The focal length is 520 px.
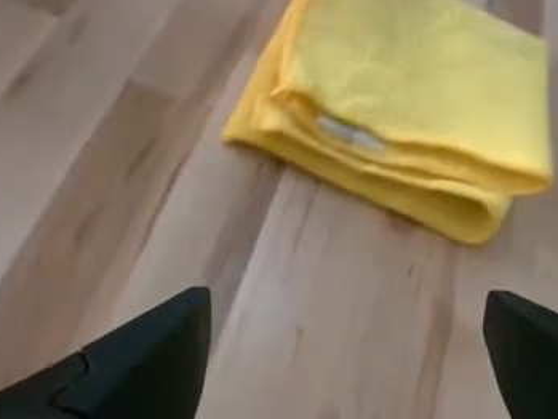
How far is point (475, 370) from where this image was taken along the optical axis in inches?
9.21

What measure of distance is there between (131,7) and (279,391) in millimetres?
214

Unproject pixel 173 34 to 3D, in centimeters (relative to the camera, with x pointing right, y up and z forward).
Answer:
(-5.6, 9.4, 28.5)

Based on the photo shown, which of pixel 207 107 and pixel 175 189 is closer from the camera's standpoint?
pixel 175 189

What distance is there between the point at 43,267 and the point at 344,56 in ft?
0.56

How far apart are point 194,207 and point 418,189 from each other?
111mm

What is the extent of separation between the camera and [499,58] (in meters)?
0.29

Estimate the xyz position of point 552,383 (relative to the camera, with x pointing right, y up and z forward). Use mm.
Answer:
(44, -28, 79)

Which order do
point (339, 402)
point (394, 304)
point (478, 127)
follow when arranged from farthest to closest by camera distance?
1. point (478, 127)
2. point (394, 304)
3. point (339, 402)

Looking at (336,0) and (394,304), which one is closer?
(394,304)

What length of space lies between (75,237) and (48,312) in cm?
3.3

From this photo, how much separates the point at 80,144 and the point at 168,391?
187 millimetres

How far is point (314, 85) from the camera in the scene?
0.25 metres

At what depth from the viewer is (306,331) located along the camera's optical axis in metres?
0.23

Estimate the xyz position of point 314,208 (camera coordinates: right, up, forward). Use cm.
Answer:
(1.8, 0.0, 25.5)

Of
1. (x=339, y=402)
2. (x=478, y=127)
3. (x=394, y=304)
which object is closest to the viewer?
(x=339, y=402)

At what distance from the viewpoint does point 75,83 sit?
0.26 meters

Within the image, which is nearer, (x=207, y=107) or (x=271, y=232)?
(x=271, y=232)

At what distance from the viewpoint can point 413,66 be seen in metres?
0.28

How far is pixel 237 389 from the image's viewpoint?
0.685ft

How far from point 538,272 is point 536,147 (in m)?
0.07

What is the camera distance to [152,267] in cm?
22.5

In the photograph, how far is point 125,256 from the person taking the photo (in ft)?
0.74
